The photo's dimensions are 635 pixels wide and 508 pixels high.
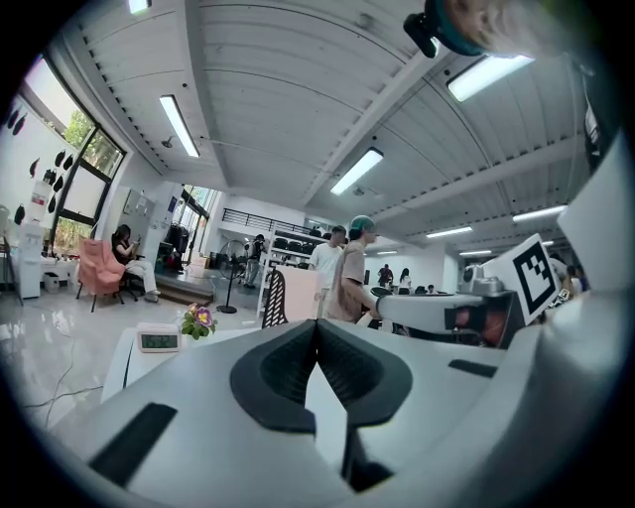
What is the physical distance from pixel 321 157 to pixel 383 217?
233.4 centimetres

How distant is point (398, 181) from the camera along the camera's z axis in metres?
2.37

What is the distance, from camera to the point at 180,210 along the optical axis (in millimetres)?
4122

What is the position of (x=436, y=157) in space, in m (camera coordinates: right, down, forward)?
(1.725, -1.308, 1.586)

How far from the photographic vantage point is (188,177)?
2831 millimetres

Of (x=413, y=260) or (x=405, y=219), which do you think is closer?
(x=405, y=219)

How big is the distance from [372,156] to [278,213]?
190.69 inches

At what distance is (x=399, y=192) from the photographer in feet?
8.90

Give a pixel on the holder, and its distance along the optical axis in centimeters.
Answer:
[273, 299], 60.5 centimeters

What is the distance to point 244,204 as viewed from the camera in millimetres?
5538

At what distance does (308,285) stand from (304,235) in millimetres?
2779

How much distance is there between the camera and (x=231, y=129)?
5.561 feet

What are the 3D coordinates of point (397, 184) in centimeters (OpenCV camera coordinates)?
(153.1, -120.7, 245.3)

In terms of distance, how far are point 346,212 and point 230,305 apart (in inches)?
150.14

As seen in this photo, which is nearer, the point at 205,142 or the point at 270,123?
the point at 270,123

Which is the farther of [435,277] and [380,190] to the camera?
[435,277]

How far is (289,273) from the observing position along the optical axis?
584 mm

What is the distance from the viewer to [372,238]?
45.83 inches
